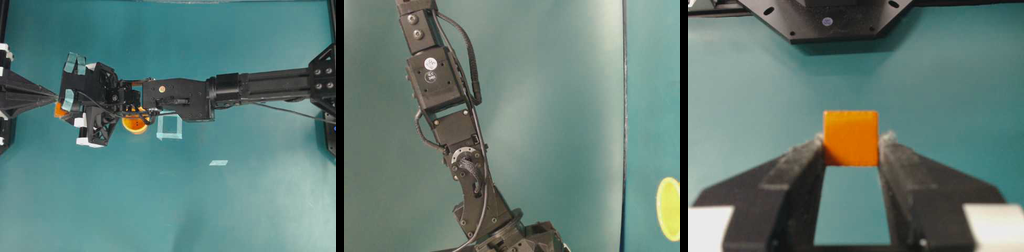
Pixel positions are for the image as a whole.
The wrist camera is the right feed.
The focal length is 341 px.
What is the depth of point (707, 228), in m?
0.070
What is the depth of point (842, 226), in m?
0.260
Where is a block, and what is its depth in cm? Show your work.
Position in the image: (850, 137)
Opposite edges: (823, 139), (878, 139)
Span in pixels = 878 - 823 = 55 px
Physical span ≈ 2.3 cm
Depth = focal length * physical span / span in pixels = 341 * 2.3 / 55 = 14.3 cm
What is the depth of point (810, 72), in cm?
31.8
